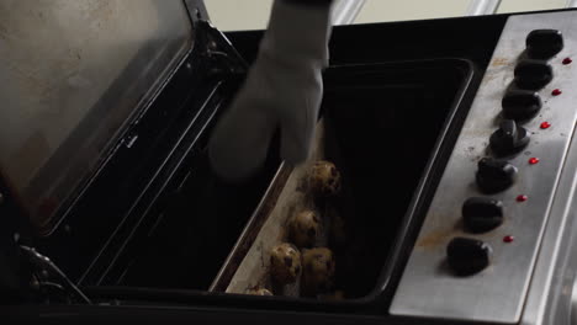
Check whether the width of the black stove knob at [467, 256] is under 0.09 m.
Yes
What depth does the camera see the cookie dough ball at [317, 271] at? Round it.
Approx. 1.7 m
